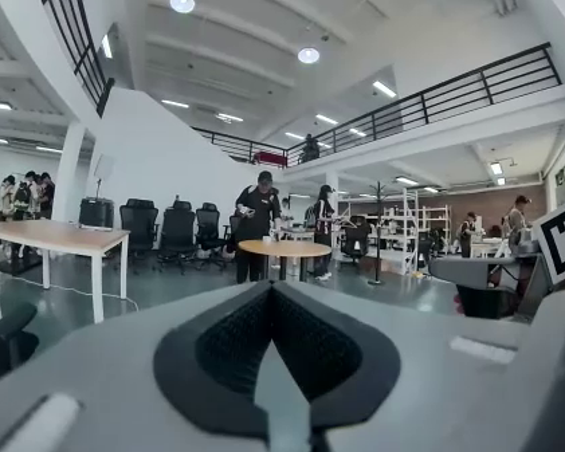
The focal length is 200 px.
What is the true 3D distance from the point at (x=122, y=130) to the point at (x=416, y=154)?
Around 6.10 meters
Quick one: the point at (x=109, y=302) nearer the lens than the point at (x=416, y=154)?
Yep
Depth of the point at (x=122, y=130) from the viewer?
Around 3.25 meters
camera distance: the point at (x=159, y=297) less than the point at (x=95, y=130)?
Yep
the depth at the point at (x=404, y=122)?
Around 3.62 meters
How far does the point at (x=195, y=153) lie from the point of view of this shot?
Around 4.14 meters
